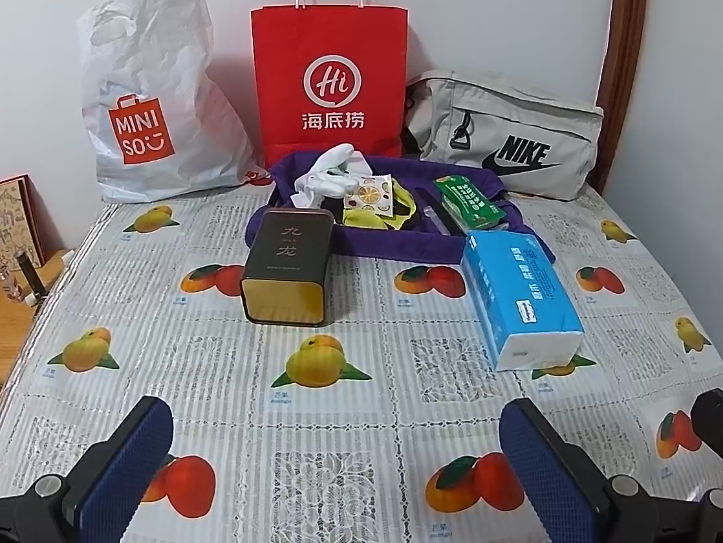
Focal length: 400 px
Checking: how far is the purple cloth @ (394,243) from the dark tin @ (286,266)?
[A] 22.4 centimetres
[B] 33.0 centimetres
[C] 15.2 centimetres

[C]

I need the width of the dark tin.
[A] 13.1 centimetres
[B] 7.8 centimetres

[B]

